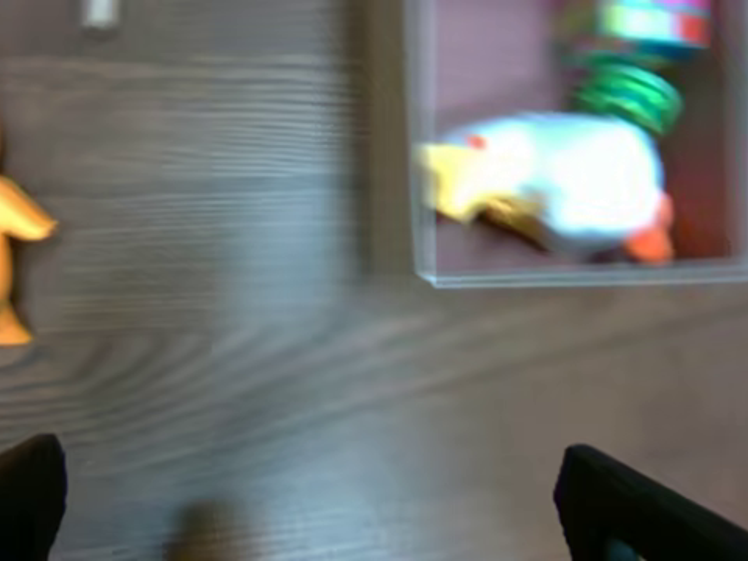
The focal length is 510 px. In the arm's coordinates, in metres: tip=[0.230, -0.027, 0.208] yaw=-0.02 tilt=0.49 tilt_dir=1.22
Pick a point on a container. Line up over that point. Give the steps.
Container: at (465, 63)
Spot straight below the gripper: (249, 340)
Gap right in the image ≈ 0.137 m
Gap up in the image ≈ 0.181 m
Image right, in the arm's axes = (cos(yaw), sin(yaw)) = (cos(-0.02), sin(-0.02)) = (1.000, -0.020)
Image up, in the arm's axes = (-sin(yaw), cos(yaw)) = (0.020, 1.000)
Move = gap right · image right + gap up · image up = 0.137 · (1.000, -0.020) + 0.181 · (0.020, 1.000) = (0.141, 0.178) m
Goal = tip + move = (0.230, -0.027) + (0.141, 0.178) = (0.371, 0.151) m
Length of the move = √(0.141² + 0.178²) = 0.227 m
Lined up to begin with (within 0.02 m)? 0.227 ≥ 0.02, so no
